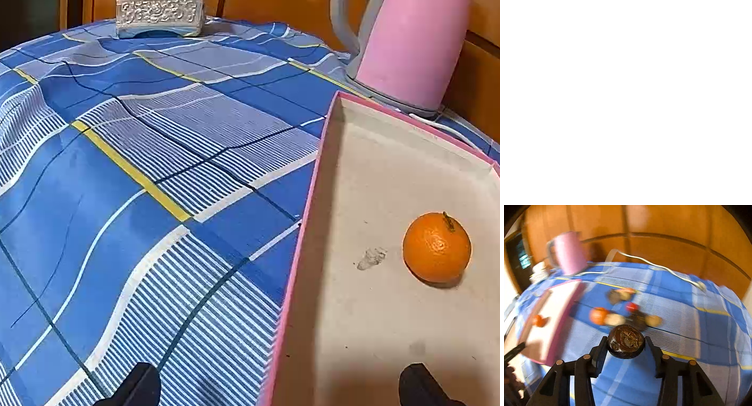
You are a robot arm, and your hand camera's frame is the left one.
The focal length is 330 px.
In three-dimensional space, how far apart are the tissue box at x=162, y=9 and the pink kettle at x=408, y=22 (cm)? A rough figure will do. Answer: 42 cm
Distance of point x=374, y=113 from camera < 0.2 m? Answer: no
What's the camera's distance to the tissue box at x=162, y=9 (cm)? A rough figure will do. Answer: 52 cm
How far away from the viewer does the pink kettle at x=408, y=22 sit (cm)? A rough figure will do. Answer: 32 cm
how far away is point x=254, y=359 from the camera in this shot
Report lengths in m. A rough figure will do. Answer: 0.13 m
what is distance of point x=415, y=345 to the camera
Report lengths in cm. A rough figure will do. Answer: 13 cm
